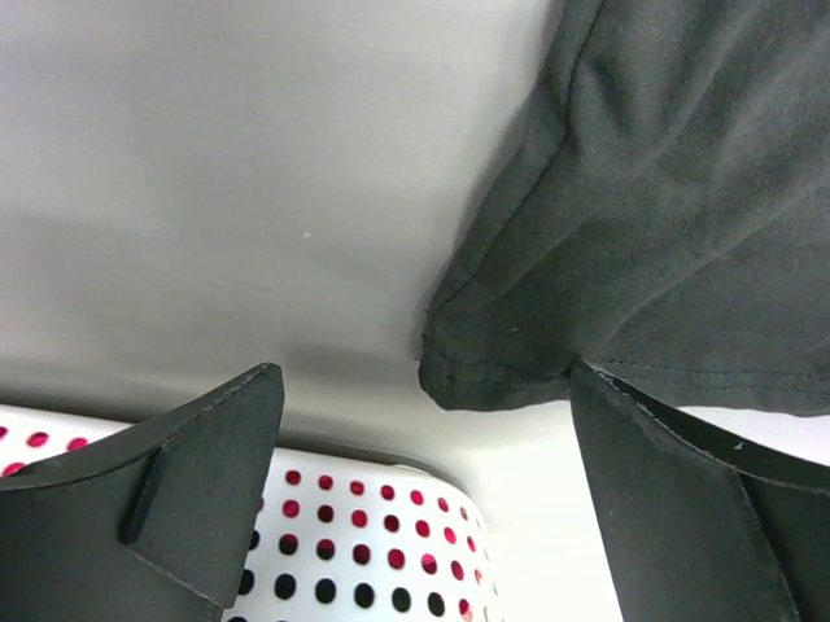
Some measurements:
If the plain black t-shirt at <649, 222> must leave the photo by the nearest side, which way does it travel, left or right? right
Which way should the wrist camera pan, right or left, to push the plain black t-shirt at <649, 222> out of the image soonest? left
